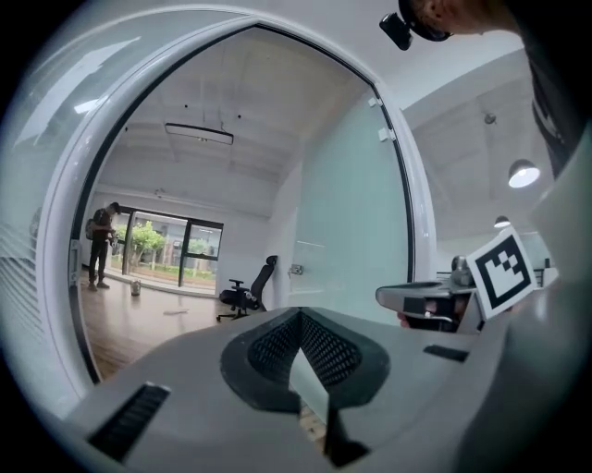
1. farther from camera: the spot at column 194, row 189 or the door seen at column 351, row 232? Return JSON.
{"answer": "spot at column 194, row 189"}
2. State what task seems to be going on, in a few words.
carrying a hand-held gripper by a doorway
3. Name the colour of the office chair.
black
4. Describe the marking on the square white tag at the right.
black-and-white blocky fiducial pattern
